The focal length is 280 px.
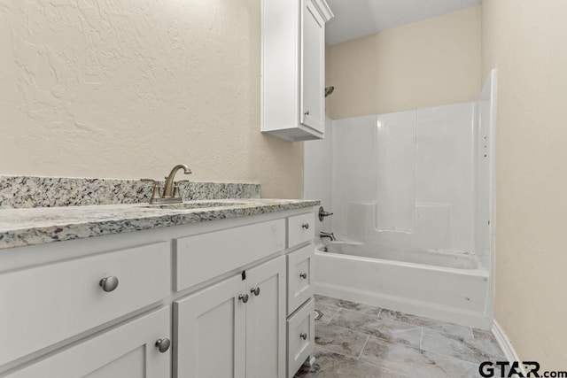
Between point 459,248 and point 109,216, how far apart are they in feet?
9.58

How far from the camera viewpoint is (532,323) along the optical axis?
125 cm

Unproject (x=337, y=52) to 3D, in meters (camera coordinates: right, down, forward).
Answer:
(0.64, -1.64, 3.31)

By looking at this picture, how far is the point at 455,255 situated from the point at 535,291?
1427 millimetres

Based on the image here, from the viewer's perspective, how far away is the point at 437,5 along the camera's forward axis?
263 centimetres

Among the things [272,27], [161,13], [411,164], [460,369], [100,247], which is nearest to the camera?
[100,247]

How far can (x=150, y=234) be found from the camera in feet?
2.05

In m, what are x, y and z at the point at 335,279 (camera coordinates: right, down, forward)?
(0.45, 0.78, 2.40)

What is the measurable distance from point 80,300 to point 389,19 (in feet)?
11.1

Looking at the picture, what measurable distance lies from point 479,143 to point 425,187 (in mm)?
597

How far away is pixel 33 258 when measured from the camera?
0.43 m

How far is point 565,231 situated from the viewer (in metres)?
0.98

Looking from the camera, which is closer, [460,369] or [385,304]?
[460,369]

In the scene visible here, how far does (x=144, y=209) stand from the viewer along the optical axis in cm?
85

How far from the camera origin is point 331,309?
7.11ft

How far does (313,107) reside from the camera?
188 cm

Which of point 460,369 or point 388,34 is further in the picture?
point 388,34

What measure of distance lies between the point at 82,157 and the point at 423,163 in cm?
282

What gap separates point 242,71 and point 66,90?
0.98m

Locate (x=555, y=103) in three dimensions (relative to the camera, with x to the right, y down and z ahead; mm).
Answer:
(1056, -334, 1073)

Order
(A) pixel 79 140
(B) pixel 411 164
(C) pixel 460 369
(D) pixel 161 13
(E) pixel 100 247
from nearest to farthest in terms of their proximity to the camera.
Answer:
1. (E) pixel 100 247
2. (A) pixel 79 140
3. (D) pixel 161 13
4. (C) pixel 460 369
5. (B) pixel 411 164

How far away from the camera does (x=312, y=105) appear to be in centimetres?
187
